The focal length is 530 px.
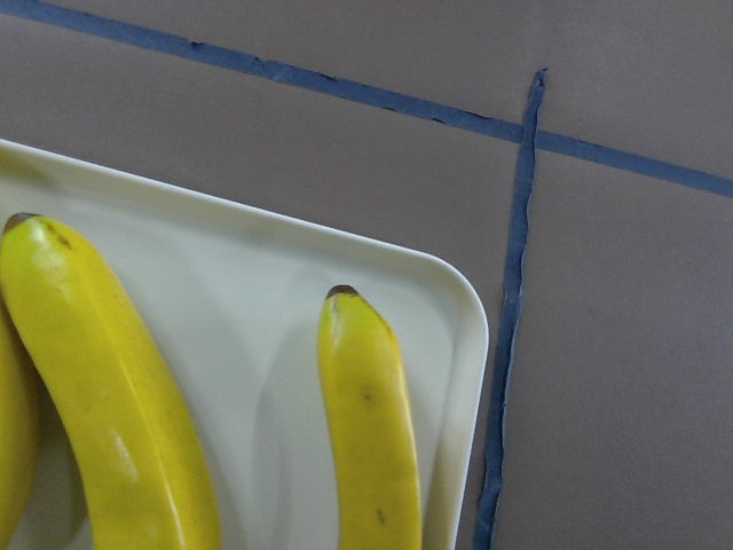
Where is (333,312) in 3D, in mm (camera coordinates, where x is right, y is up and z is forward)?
(-12, -12, 190)

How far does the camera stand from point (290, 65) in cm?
25.0

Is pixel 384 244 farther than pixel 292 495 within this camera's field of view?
Yes

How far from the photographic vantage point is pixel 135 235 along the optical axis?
0.719 feet

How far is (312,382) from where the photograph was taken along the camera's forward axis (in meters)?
0.218

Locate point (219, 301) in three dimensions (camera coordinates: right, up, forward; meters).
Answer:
(-0.061, -0.010, 0.219)

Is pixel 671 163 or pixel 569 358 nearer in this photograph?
pixel 569 358

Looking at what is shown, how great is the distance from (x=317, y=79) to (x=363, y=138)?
0.117 feet

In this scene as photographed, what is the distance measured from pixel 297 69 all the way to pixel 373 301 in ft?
0.380

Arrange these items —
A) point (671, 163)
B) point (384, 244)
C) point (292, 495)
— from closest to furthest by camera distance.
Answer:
point (292, 495) < point (384, 244) < point (671, 163)

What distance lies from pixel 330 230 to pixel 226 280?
48 mm

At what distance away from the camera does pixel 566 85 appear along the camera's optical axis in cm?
27.4

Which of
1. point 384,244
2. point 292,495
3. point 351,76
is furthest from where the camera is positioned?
point 351,76

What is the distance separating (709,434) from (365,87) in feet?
0.753

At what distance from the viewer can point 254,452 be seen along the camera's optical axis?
0.685 ft

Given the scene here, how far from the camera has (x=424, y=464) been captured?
219 millimetres

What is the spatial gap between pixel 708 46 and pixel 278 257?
0.269 meters

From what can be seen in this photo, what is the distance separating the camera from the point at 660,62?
288 millimetres

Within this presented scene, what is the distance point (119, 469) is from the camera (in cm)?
16.3

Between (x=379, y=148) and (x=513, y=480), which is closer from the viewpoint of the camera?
(x=513, y=480)

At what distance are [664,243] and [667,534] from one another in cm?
13.5

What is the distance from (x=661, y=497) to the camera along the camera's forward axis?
0.777ft

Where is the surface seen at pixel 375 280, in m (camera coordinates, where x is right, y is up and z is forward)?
(0.003, -0.001, 0.232)
